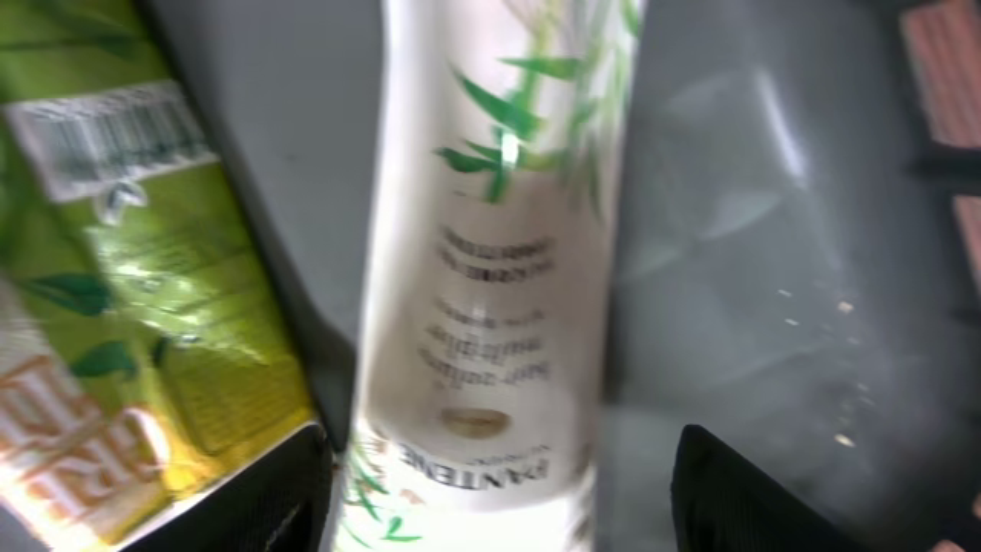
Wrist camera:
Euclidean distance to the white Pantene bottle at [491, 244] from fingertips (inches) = 1.7
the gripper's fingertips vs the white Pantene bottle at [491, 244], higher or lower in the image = lower
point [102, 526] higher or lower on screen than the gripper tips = lower
